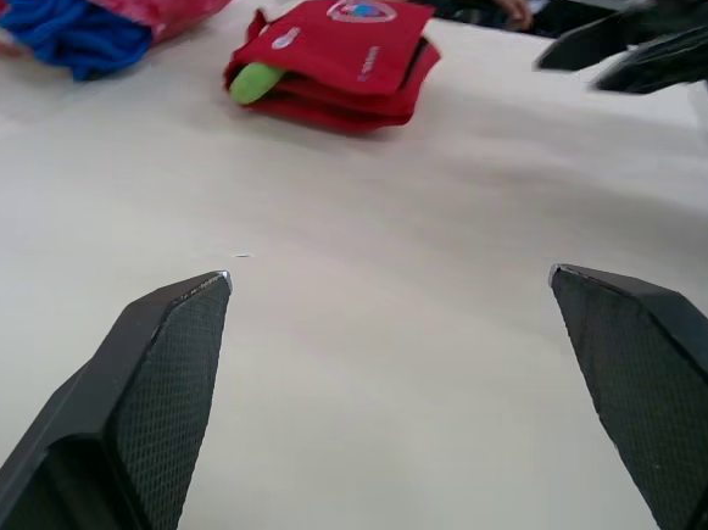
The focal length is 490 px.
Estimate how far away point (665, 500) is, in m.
0.068
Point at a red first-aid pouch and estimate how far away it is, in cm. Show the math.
Pixel: (355, 55)
Endpoints: (233, 55), (427, 71)
Size in pixels = sqrt((427 - 233)^2 + (71 - 55)^2) = 195 px
Physical size: about 16.1 cm
Depth = focal length * physical size / size in pixels = 490 * 16.1 / 195 = 40.5 cm
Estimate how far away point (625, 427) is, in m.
0.077
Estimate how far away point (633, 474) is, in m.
0.076
